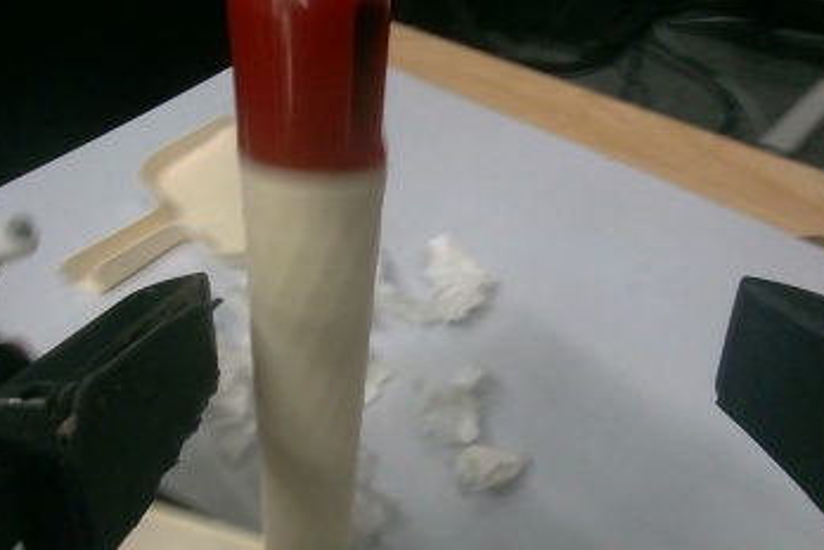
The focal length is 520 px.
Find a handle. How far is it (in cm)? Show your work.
Location: (103, 266)
Edges: (73, 281), (177, 224)
Span in pixels = √((177 − 73)² + (281 − 224)²) = 119 px
Actual span ≈ 8.0 cm
Distance from the camera = focal length × actual span ÷ span in pixels = 520 × 8.0 ÷ 119 = 35.0 cm
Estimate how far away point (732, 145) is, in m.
0.40
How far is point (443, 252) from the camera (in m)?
0.34
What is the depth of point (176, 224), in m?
0.37
